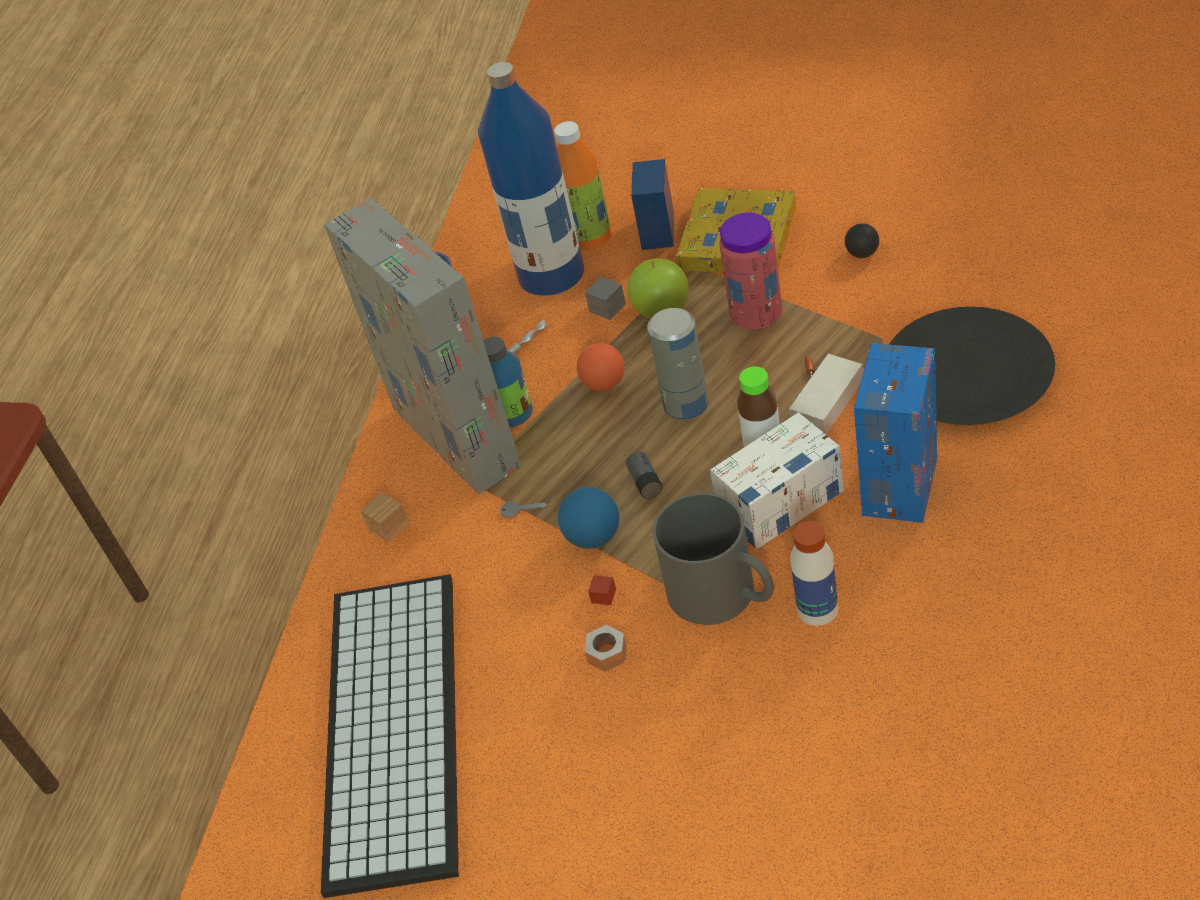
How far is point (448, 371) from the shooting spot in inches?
66.28

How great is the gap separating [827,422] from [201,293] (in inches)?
75.53

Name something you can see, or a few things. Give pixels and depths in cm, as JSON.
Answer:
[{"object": "battery", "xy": [643, 475], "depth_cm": 175.9}, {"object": "jar", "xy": [750, 271], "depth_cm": 184.9}]

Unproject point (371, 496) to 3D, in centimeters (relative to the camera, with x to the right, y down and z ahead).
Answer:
(-26.4, 5.4, 184.5)

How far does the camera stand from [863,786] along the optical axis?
4.869 ft

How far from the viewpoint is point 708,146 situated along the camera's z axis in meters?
2.188

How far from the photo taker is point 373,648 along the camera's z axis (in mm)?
1675

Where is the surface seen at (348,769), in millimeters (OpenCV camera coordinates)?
(-248, 315, 1573)

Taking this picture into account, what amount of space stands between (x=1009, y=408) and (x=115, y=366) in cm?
205.0

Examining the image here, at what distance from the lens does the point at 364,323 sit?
1819 mm

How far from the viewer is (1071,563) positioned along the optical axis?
1.615 metres

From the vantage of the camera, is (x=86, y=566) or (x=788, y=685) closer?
(x=788, y=685)

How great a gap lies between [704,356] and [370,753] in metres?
0.632

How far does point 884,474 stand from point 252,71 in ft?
8.855

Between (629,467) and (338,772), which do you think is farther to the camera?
(629,467)

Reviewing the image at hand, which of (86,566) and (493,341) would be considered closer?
(493,341)

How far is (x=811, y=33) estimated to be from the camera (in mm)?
2331

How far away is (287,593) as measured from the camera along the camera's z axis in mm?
2729
